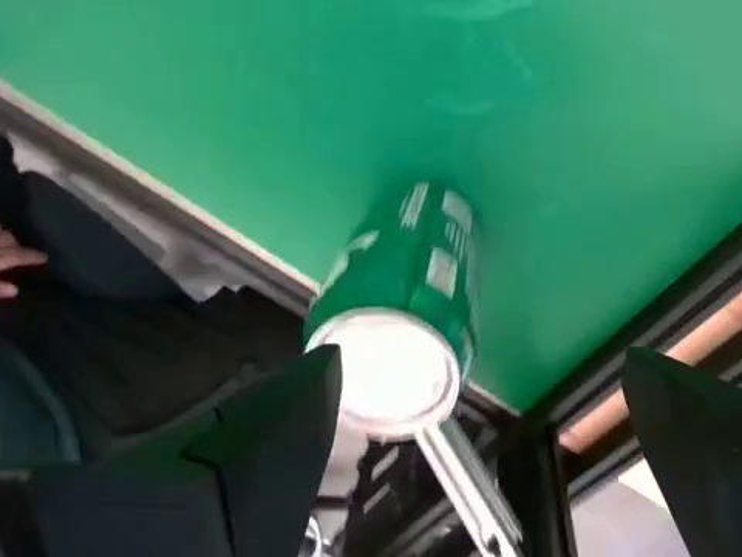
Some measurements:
I need to know whether the green can near (x=404, y=294) is less than 2.7 centimeters from the hand's fingertips. No
